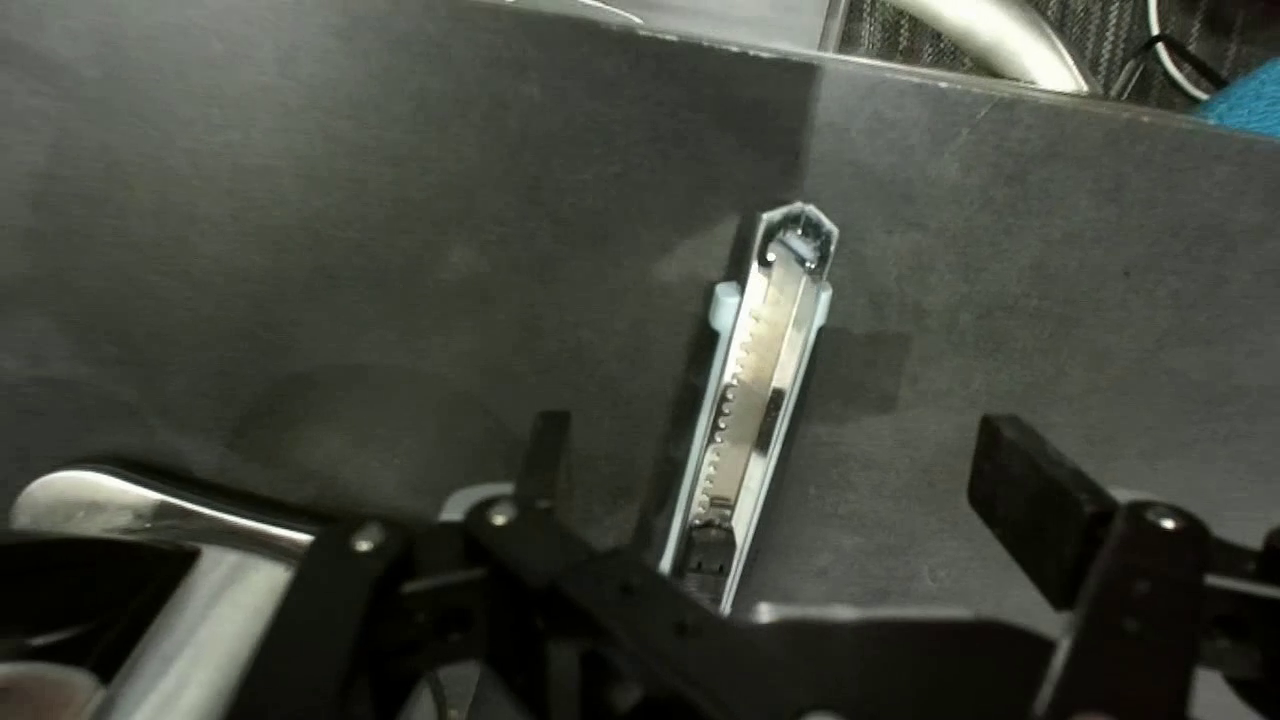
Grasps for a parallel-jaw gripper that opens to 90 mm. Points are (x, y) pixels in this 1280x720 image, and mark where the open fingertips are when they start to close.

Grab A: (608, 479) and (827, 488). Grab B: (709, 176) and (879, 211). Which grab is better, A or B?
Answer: A

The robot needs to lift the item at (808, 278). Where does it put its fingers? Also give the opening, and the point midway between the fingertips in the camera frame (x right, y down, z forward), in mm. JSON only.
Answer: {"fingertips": [[659, 403], [810, 427]], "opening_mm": 50, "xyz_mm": [30, 18, 235]}

